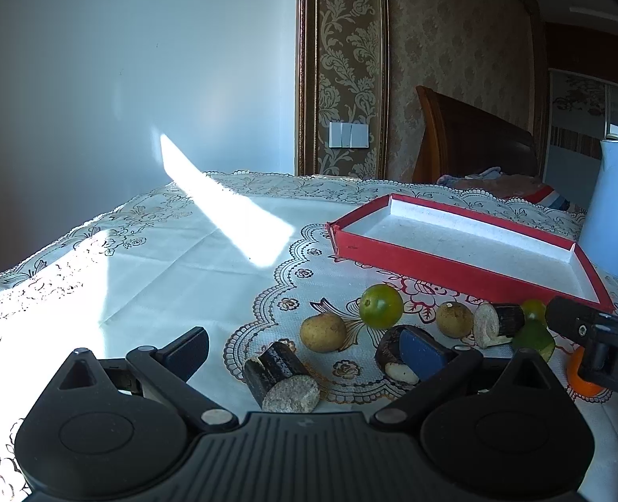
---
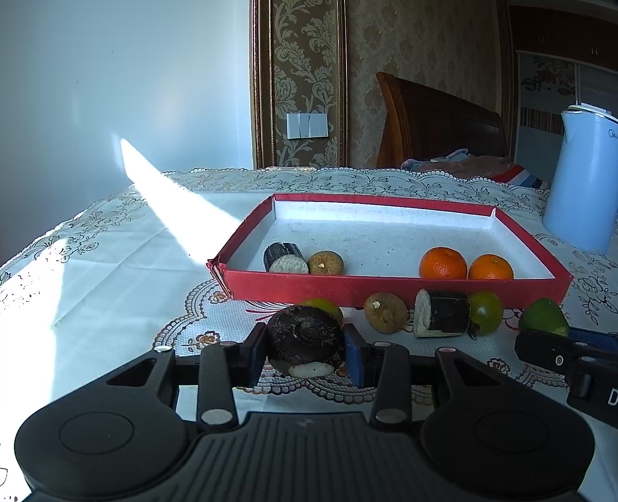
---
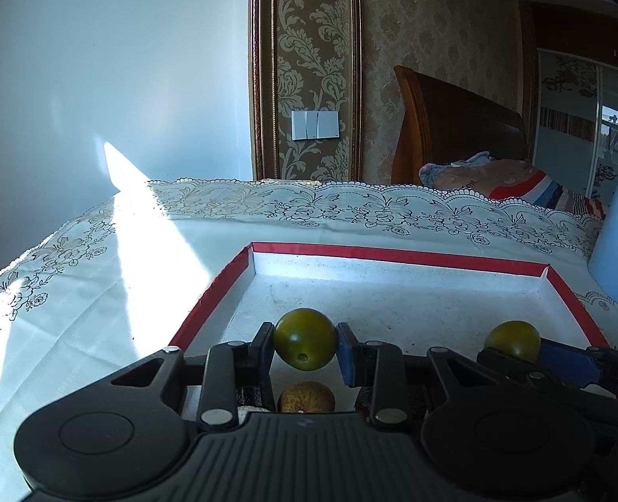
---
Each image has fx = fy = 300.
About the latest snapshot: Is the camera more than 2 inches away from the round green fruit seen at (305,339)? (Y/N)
Y
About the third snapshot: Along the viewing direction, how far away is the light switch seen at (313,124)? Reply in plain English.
The range from the camera to the light switch seen at (313,124) is 33.0 inches.
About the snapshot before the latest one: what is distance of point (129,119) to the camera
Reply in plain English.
The camera is separated from point (129,119) by 26.8 inches.
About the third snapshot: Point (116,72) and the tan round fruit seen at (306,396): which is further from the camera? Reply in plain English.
Checking point (116,72) against the tan round fruit seen at (306,396), the farther from the camera turns out to be point (116,72).
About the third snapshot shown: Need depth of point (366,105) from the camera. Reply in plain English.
Point (366,105) appears at a camera distance of 38.8 inches.
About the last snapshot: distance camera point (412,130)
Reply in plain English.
Along the camera's viewing axis, point (412,130) is 41.1 inches out.
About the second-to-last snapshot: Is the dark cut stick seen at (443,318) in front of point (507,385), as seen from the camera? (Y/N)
N
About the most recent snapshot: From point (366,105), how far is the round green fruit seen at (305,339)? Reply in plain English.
The estimated distance from the round green fruit seen at (305,339) to point (366,105) is 41.4 inches.
